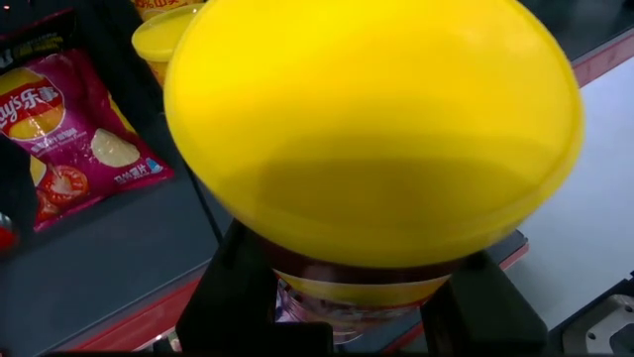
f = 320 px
Along the viewing direction, how far away is pixel column 145, row 156? [cm]
=> 39.3 centimeters
Along the viewing direction, how far away is pixel column 557, row 229? [cm]
=> 126.4 centimeters
Along the viewing direction, how far away is pixel column 616, row 43? [cm]
=> 46.7 centimeters
Along the viewing direction, how far away is pixel column 565, row 201? [cm]
=> 129.9 centimeters
